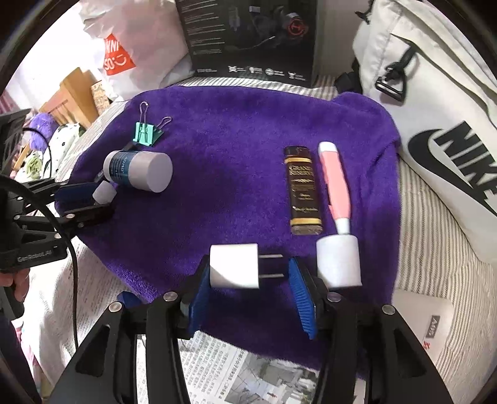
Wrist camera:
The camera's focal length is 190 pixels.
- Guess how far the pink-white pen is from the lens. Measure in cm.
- Looks like 14.0 cm.
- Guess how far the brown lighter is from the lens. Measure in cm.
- Looks like 14.2 cm.
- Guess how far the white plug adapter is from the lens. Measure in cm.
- Looks like 10.5 cm.
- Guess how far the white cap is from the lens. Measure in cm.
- Looks like 9.9 cm.
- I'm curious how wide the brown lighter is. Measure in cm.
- It measures about 2.2 cm.
